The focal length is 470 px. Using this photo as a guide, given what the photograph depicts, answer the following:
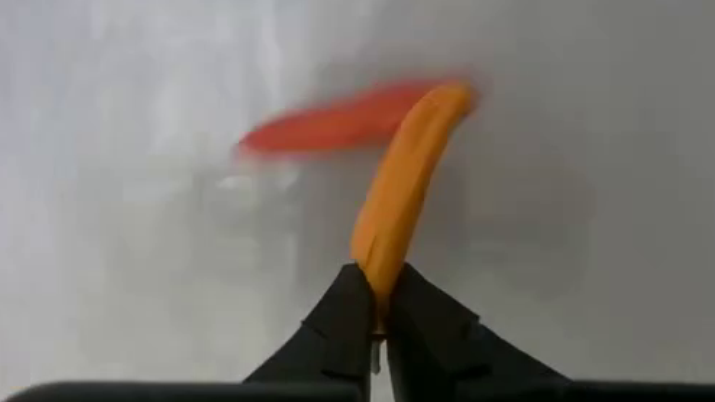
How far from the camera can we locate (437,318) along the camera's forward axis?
7.7 cm

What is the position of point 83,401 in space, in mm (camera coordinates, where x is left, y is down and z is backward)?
(21, 15, -34)

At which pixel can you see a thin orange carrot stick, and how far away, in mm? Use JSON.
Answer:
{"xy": [407, 178], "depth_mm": 99}

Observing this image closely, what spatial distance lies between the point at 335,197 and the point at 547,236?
0.05 metres

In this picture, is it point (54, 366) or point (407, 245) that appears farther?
point (54, 366)

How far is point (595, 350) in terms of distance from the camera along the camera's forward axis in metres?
0.12

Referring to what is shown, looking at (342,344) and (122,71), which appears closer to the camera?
(342,344)

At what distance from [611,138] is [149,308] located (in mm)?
123

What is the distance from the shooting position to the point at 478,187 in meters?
0.11

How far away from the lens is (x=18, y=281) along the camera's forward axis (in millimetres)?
122

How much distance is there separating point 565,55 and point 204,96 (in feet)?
0.28

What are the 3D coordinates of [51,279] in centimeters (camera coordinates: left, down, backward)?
(8.3, 2.1, -12.2)

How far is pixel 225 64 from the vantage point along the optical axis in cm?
11.2

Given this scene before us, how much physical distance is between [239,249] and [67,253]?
0.155ft

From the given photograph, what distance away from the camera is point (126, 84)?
0.371 ft

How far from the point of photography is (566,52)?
0.11 m

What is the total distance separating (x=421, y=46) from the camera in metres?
0.11
